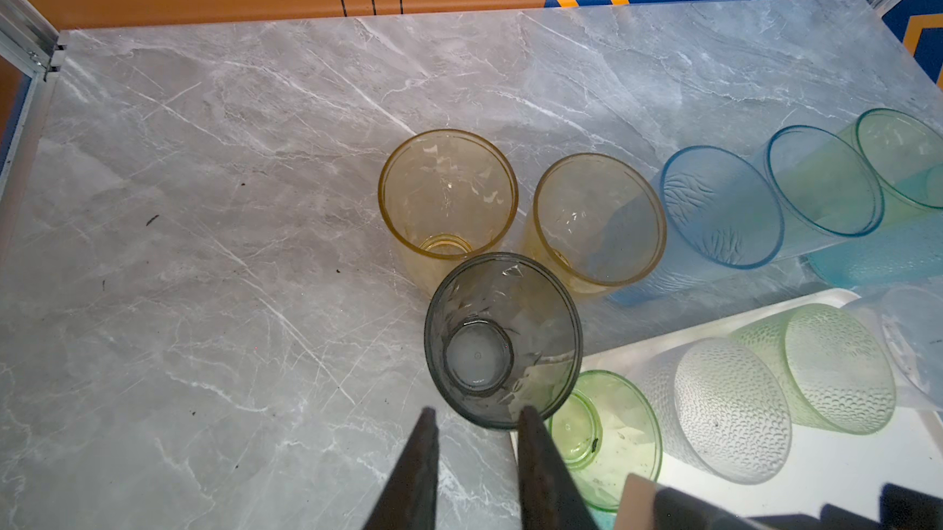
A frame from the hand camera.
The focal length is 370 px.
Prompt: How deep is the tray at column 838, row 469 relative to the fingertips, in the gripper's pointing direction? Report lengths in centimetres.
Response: 12.5 cm

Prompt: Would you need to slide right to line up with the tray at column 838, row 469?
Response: yes

